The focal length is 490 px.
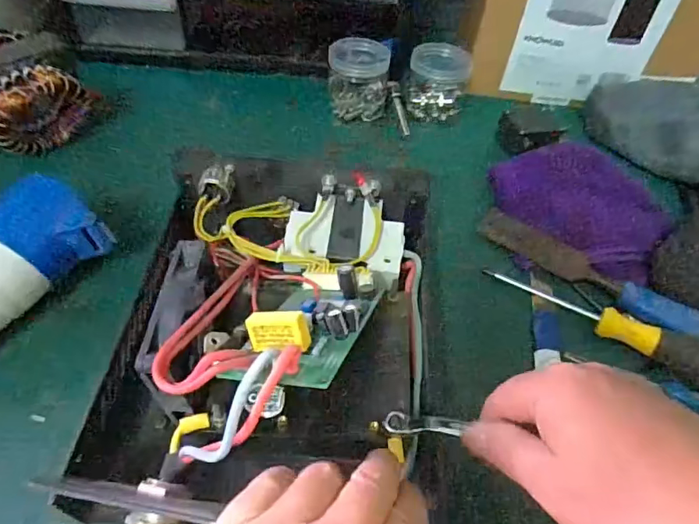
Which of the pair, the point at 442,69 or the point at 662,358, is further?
the point at 442,69

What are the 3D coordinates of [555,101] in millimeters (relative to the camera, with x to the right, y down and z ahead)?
(249, -194, 582)

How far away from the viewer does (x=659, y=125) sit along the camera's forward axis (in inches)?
20.46

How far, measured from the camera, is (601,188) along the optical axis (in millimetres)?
450

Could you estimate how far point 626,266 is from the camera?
1.286 feet

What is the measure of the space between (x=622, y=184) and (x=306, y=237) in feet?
1.066

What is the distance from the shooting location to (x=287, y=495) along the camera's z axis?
0.183m

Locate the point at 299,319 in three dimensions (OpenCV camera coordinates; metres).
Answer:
(-0.022, 0.026, 0.221)

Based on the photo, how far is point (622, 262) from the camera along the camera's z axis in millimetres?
395

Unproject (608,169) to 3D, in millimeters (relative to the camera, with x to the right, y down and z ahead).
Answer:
(255, -91, 469)

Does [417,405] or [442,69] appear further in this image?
[442,69]

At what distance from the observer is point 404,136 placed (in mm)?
519

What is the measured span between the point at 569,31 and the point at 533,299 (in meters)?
0.319

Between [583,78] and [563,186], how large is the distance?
0.589 ft

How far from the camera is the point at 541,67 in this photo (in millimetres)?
542

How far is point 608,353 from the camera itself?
35.2 centimetres

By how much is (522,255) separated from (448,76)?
22.1cm

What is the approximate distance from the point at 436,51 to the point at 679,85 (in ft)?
0.931

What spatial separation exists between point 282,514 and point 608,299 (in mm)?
317

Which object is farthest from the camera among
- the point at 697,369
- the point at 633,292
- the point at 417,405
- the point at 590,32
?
the point at 590,32

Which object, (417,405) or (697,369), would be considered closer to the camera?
(417,405)

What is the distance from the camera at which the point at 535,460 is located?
19.7 centimetres

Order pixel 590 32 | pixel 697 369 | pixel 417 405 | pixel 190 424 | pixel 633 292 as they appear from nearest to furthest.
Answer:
1. pixel 190 424
2. pixel 417 405
3. pixel 697 369
4. pixel 633 292
5. pixel 590 32
